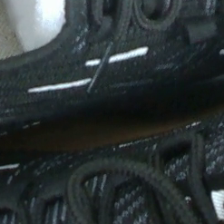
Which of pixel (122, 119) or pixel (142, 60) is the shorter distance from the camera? pixel (142, 60)
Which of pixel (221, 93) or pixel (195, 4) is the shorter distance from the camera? pixel (195, 4)
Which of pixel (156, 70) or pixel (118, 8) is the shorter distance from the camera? pixel (118, 8)
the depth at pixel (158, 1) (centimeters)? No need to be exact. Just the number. 17
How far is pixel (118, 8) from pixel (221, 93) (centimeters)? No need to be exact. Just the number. 9
